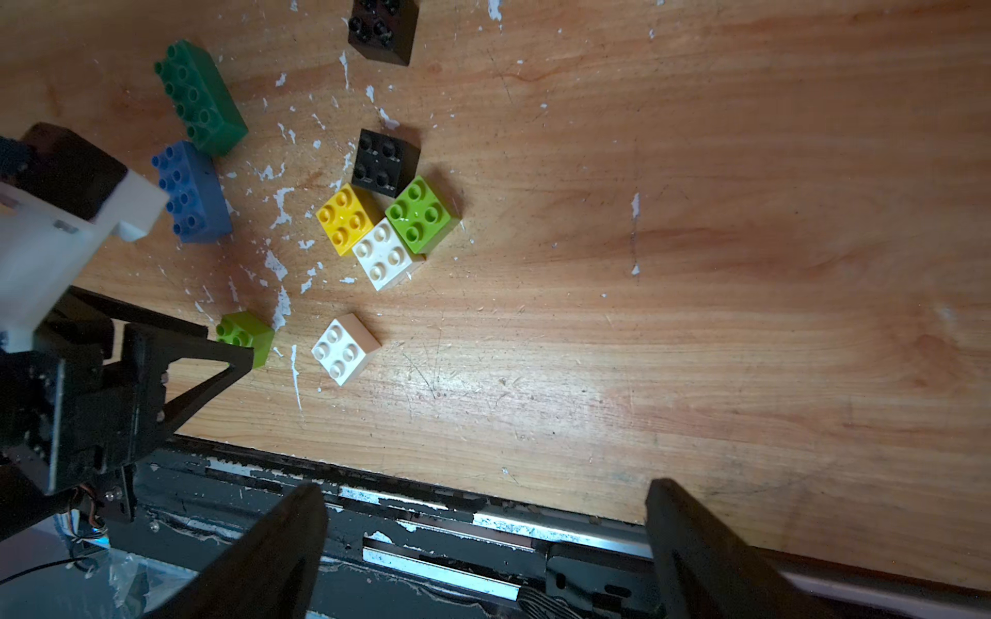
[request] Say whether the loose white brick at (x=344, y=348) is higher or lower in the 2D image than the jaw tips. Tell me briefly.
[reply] In the 2D image, the loose white brick at (x=344, y=348) appears higher than the jaw tips.
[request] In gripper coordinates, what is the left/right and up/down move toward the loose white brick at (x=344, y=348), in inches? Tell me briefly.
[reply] Move 4.0 inches to the left and 1.9 inches down.
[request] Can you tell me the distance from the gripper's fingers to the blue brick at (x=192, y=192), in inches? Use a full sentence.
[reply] The distance from the fingertips to the blue brick at (x=192, y=192) is 11.6 inches.
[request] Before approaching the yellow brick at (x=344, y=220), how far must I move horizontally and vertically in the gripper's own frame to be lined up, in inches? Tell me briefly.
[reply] You'd move 3.7 inches to the left and 1.2 inches up.
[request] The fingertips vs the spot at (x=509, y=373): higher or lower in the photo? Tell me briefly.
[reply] The fingertips are lower in the photo.
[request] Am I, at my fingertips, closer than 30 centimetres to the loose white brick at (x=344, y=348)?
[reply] yes
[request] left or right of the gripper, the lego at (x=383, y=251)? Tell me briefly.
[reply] The lego at (x=383, y=251) is positioned to the gripper's left.
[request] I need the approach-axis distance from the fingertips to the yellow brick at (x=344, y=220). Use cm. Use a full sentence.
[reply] For the fingertips to be even with the yellow brick at (x=344, y=220), the arm must advance 16.2 centimetres.
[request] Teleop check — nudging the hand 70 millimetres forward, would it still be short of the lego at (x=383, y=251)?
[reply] yes
